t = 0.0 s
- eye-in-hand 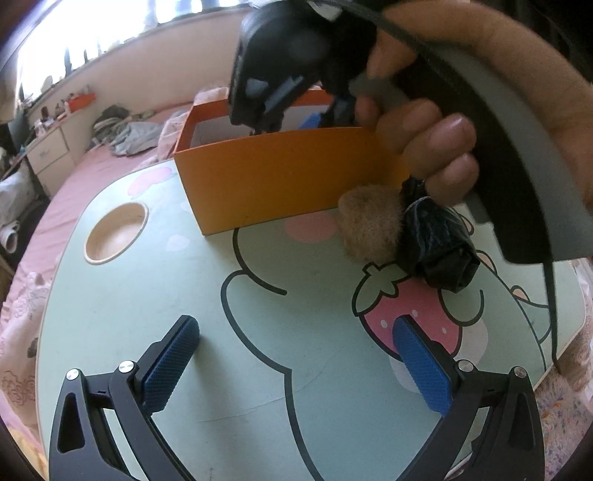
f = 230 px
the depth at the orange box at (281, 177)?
135 millimeters

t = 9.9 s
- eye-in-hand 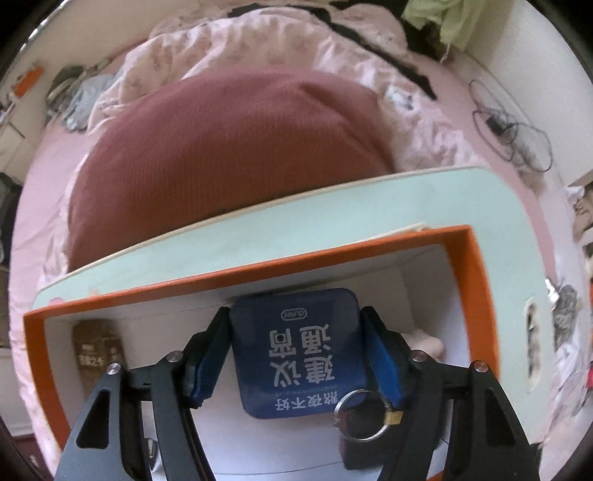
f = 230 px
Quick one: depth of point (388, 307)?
125 millimeters

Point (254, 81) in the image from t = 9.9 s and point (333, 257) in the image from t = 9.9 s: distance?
148 millimeters

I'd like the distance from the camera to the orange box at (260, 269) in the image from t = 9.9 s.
72 millimeters

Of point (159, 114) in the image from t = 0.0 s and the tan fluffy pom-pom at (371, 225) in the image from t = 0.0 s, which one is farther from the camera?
point (159, 114) in the image from t = 0.0 s

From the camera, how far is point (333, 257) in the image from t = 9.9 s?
75 millimeters

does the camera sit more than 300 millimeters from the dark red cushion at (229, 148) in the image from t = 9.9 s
nope

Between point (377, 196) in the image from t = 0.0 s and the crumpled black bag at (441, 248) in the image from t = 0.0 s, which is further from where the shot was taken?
point (377, 196) in the image from t = 0.0 s

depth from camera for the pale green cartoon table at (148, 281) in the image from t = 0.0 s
125 millimeters

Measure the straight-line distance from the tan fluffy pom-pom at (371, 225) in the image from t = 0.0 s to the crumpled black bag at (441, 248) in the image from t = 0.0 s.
43 millimeters

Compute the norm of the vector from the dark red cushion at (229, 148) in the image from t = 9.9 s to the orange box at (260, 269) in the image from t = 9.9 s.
86 millimeters

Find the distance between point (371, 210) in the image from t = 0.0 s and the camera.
126 millimeters

